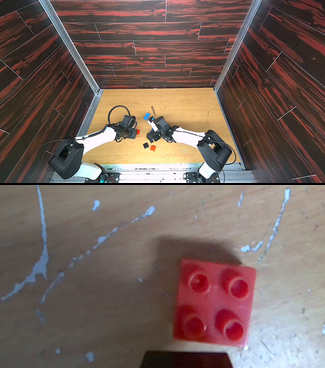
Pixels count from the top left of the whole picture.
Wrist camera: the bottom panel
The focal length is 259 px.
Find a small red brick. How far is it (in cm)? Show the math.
Location: (214, 301)
Endpoints: (209, 343), (219, 263)
Size in pixels = √((219 - 209)² + (343 - 263)²) = 81 px
True size ≈ 3.1 cm
Depth = focal length × true size / size in pixels = 259 × 3.1 / 81 = 9.9 cm
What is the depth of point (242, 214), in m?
0.126
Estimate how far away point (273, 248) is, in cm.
12.8
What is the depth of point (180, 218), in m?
0.124
